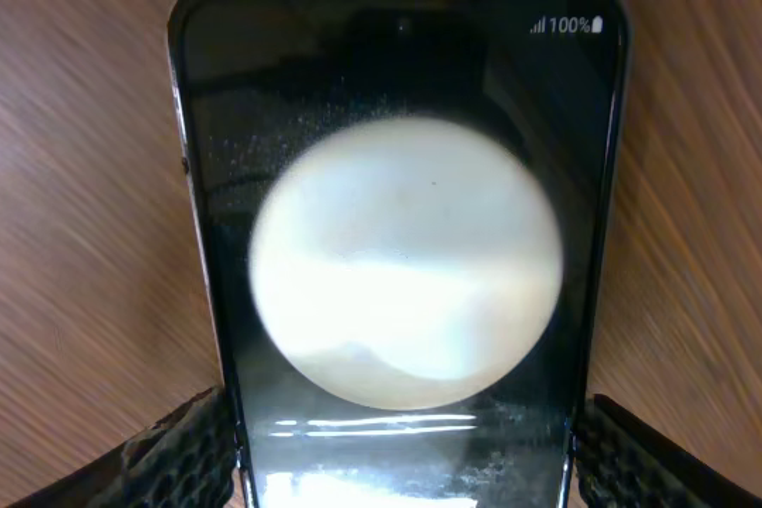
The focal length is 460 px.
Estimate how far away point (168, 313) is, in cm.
9.5
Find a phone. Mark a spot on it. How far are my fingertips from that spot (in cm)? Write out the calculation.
Where the fingertips would meet: pixel (410, 417), depth ≈ 9.5 cm
Phone: pixel (440, 98), depth ≈ 7.3 cm
Ahead = object depth - fingertip depth = 7.3 - 9.5 = -2.2 cm
Right of the fingertips ≈ 0.5 cm
Down from the fingertips ≈ -5.9 cm
Total distance = sqrt(ahead^2 + right^2 + down^2) = sqrt((-2.2)^2 + 0.5^2 + (-5.9)^2) = 6.3 cm
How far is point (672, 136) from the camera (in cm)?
8.9
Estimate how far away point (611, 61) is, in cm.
7.4
